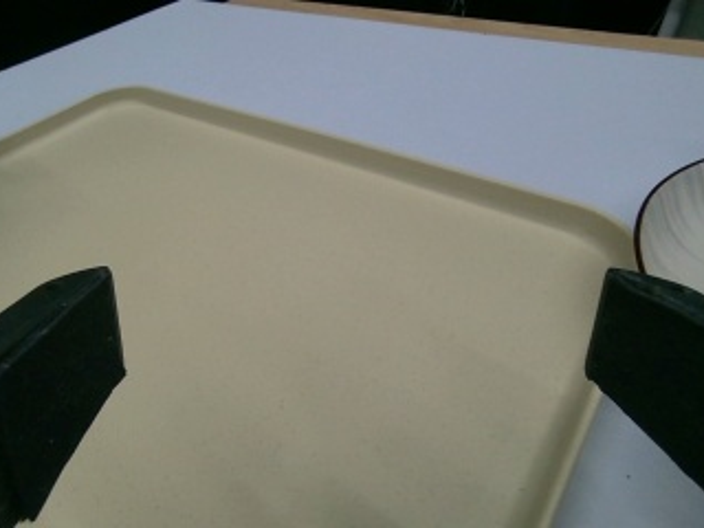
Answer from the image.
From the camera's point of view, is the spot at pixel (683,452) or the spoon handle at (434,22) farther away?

Spoon handle not found

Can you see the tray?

Yes

